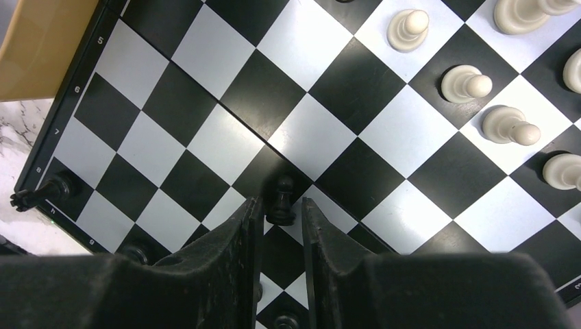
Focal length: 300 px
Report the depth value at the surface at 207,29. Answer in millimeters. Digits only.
139
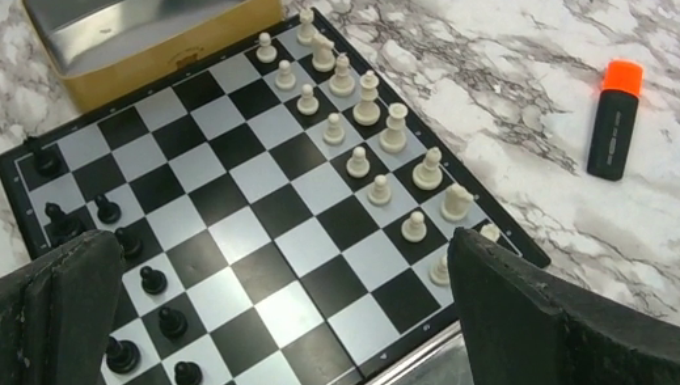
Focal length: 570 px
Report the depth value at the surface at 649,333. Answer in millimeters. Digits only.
82
